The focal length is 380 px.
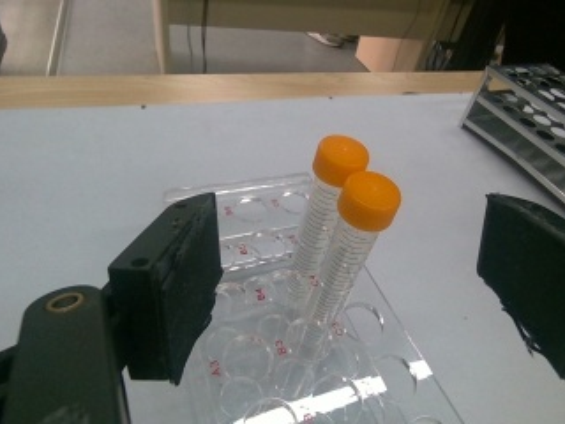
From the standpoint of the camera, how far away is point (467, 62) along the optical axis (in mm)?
1388

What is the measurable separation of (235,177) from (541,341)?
26.0 cm

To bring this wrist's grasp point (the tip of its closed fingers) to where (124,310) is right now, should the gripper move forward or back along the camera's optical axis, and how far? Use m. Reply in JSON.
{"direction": "back", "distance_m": 0.041}

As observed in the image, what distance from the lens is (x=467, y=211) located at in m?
0.32

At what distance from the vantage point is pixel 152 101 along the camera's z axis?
1.349ft

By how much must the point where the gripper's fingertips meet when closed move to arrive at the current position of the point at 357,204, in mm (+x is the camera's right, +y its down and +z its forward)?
(8, -5, 19)

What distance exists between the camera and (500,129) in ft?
1.29

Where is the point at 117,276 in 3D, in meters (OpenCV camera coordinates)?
(-0.028, 0.011, 0.068)

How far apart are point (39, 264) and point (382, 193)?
0.21m

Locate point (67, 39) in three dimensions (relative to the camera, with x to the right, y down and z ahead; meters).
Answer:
(-1.046, -0.845, 1.950)

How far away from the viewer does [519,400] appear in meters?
0.21

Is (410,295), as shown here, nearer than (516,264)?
No

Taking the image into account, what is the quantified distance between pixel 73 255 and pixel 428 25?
5.740 feet

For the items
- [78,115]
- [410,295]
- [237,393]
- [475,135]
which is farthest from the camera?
[475,135]

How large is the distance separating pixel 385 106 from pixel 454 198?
15.6 cm

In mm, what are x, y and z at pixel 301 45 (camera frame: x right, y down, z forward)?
(117, -1012, 2318)

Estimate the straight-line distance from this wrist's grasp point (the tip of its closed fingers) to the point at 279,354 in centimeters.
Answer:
6.2

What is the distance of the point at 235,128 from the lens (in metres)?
0.36

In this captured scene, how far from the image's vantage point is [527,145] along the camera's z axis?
373 millimetres

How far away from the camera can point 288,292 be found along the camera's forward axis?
6.32 inches

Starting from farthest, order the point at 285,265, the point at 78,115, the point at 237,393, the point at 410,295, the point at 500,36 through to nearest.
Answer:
the point at 500,36, the point at 78,115, the point at 410,295, the point at 285,265, the point at 237,393

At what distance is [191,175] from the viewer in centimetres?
30.8

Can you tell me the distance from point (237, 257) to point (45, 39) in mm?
2232

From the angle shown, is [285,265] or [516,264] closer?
[516,264]

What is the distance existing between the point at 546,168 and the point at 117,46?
2.11 metres

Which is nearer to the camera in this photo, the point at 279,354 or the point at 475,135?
the point at 279,354

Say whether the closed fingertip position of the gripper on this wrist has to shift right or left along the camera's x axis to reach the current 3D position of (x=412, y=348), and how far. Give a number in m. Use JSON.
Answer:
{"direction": "right", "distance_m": 0.034}
